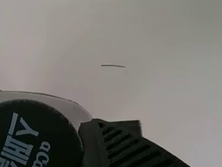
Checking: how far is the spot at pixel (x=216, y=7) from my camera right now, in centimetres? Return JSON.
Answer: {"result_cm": 39.7}
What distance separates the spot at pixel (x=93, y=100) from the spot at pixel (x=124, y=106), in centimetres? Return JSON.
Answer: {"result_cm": 3.2}
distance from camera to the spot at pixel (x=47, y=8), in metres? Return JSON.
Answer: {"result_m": 0.341}
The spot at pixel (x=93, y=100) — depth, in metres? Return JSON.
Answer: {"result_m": 0.334}
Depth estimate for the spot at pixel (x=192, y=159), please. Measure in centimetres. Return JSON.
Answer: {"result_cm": 35.1}
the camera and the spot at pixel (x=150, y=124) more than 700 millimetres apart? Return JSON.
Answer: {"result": false}
